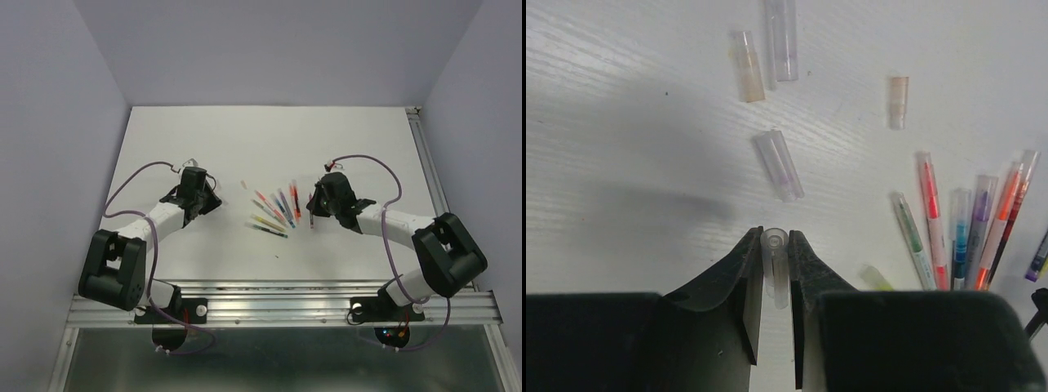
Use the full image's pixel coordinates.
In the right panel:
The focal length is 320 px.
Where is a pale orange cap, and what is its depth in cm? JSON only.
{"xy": [748, 67], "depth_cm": 16.1}
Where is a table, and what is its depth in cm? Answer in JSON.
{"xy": [625, 123], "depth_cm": 14.4}
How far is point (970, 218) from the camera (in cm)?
27.7
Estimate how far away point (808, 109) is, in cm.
18.2
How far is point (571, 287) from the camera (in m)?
0.152
